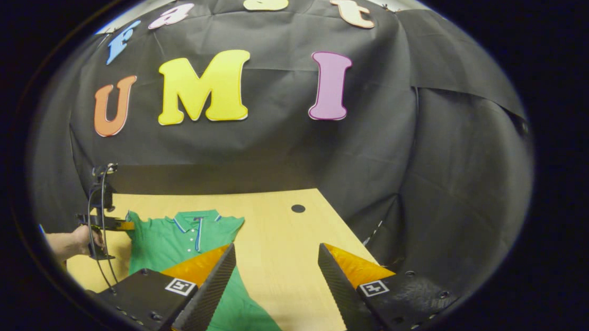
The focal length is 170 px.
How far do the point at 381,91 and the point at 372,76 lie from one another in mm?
85

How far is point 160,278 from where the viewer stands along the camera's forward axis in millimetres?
50

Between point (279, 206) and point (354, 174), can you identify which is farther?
point (354, 174)

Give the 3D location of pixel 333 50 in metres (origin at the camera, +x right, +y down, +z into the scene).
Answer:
(0.169, -0.523, 0.516)

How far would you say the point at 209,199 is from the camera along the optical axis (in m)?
0.619

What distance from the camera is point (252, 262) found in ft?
1.167

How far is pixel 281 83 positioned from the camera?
52.4 cm

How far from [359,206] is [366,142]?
0.341m

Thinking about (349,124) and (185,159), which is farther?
(349,124)

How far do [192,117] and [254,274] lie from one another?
0.582m

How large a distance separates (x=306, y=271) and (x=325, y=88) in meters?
0.651

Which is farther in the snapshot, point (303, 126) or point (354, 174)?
point (354, 174)

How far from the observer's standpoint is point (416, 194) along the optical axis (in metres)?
0.584

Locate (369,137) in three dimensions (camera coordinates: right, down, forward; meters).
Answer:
(0.318, -0.136, 0.661)

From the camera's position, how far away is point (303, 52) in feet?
1.641

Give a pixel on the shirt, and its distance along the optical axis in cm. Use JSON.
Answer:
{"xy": [178, 238], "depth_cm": 37.3}

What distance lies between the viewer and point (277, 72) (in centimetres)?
50.8

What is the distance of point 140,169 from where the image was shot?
1.596 feet
